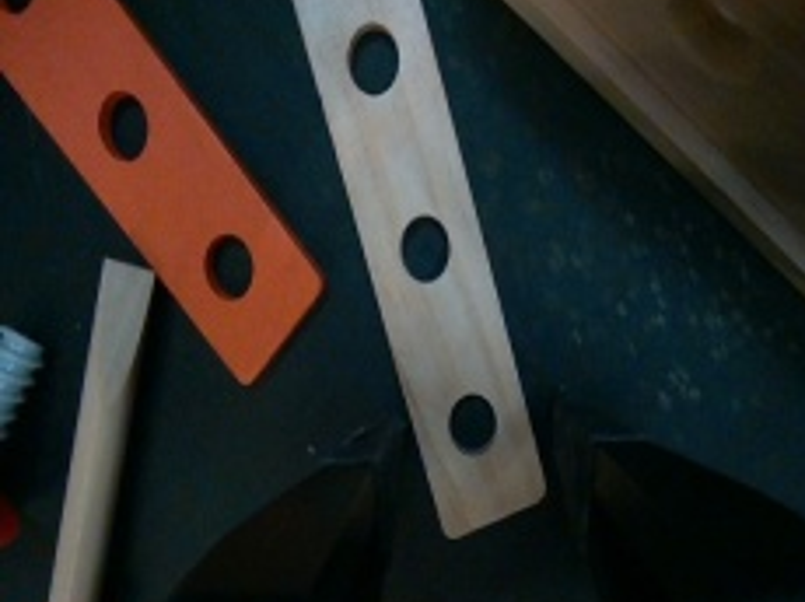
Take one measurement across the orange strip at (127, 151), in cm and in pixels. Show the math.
Actual span ≈ 3.0 cm
Endpoints: (87, 182), (191, 105)
Span in the image = √((191 - 87)² + (182 - 105)²) = 129 px
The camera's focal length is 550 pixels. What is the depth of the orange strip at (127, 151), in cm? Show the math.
Depth = focal length × actual span / span in the image = 550 × 3.0 / 129 = 12.8 cm
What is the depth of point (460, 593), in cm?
15.0
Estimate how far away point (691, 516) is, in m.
0.087
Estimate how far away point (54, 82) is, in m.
0.130
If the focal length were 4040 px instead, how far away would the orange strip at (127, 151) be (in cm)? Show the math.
Depth = focal length × actual span / span in the image = 4040 × 3.0 / 129 = 94.0 cm
